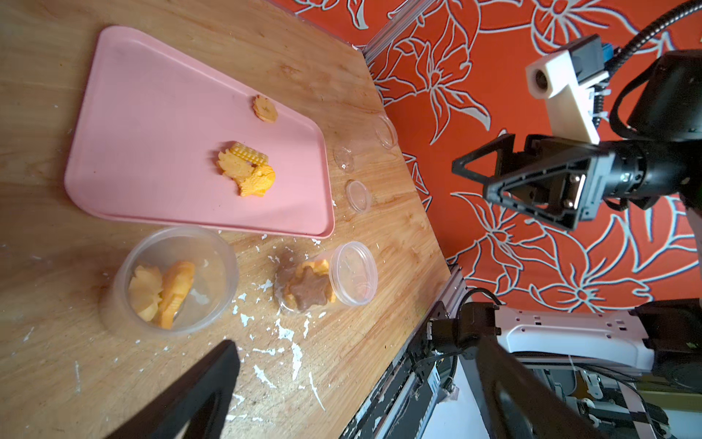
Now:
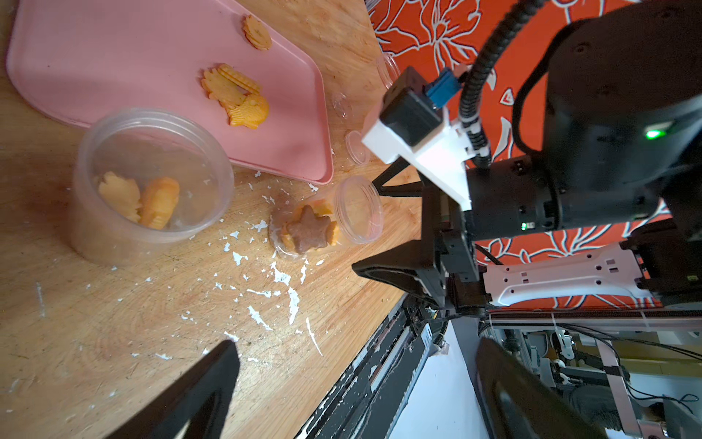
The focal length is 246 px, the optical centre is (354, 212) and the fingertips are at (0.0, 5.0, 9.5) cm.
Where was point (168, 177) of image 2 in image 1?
[185, 260]
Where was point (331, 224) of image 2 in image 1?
[330, 284]
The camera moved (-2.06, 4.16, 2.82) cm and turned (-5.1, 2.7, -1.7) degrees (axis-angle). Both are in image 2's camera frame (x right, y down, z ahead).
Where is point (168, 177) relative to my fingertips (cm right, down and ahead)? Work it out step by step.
In image 1: (185, 260)
Lens distortion: small, but non-square pixels can throw off triangulation
Depth by eye ≈ 18.1 cm
Right of the camera ≈ -13.8 cm
Down from the camera ≈ -2.4 cm
From the fingertips = (right, down, depth) - fingertips = (-13.8, -2.4, 18.1) - (0.0, 5.0, 9.5) = (-13.8, -7.4, 8.6) cm
Is that point where the fingertips would close? no
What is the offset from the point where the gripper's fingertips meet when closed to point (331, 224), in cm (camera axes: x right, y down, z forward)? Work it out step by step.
In image 1: (330, 284)
Lens distortion: small, but non-square pixels can throw off triangulation
Depth by eye ≈ 26.2 cm
Right of the camera = (x - centre x) * depth / focal length = (331 - 354) * 26.2 / 246 = -2.4 cm
Down from the camera = (y - centre y) * depth / focal length = (224 - 212) * 26.2 / 246 = 1.3 cm
From the fingertips = (right, down, depth) - fingertips = (-2.4, 1.3, 26.2) - (0.0, 5.0, 9.5) = (-2.4, -3.7, 16.7) cm
Is that point where the fingertips would close? no
